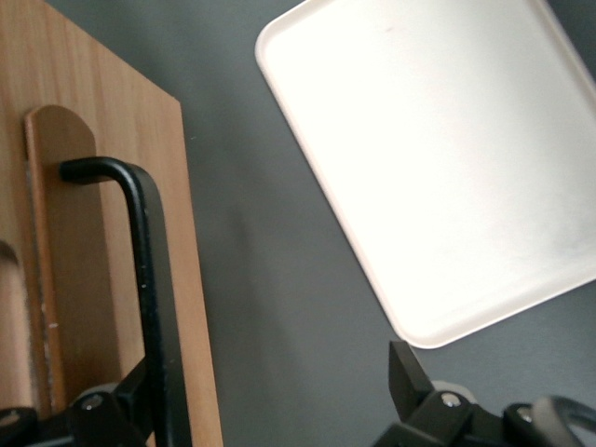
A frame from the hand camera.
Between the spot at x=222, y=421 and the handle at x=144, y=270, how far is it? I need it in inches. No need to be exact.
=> 14 inches
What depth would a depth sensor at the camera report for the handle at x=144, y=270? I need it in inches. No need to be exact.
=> 5 inches
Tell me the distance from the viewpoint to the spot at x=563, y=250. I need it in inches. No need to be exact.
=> 14 inches
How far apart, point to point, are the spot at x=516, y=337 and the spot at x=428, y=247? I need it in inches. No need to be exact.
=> 5 inches
